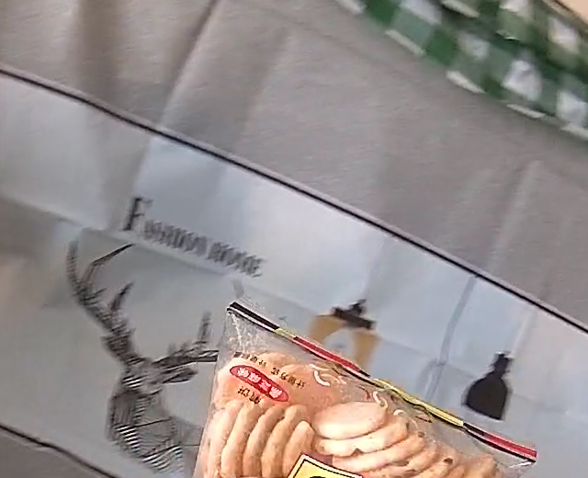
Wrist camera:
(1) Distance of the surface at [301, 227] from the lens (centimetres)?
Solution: roughly 58.1 cm
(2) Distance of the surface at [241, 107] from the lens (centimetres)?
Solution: roughly 55.3 cm
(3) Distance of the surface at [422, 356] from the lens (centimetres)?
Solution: roughly 61.8 cm
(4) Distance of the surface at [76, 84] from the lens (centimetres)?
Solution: roughly 49.7 cm
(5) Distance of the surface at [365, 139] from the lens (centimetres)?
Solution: roughly 57.9 cm
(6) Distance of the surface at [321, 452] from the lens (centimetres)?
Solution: roughly 13.0 cm
